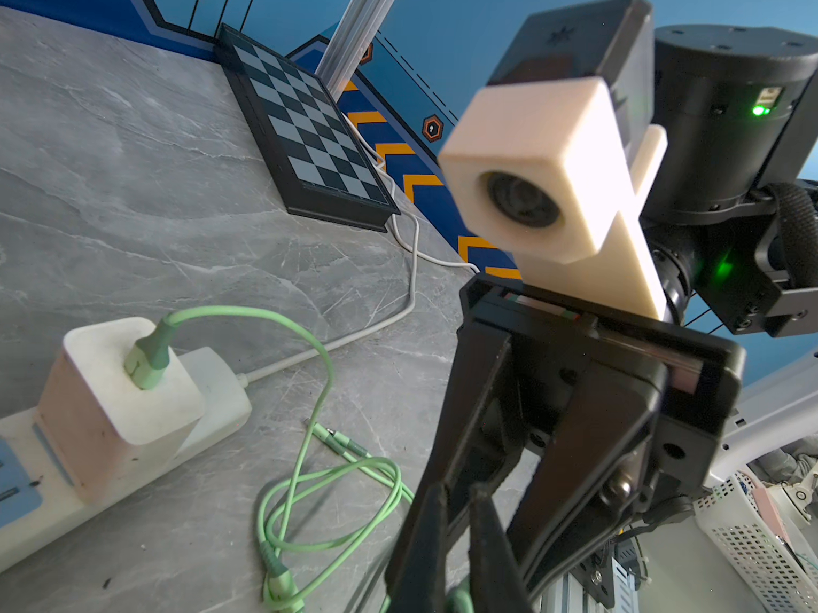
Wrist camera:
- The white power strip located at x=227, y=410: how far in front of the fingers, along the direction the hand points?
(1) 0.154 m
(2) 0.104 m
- (2)
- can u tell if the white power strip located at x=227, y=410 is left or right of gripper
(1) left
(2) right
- (1)
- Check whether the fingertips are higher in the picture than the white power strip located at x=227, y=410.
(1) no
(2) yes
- (1)
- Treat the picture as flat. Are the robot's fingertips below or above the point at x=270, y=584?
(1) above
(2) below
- (1)
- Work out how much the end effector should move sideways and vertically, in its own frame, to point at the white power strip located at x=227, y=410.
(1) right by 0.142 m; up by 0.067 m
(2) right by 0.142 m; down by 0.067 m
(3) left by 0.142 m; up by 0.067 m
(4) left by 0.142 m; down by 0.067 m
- (4)
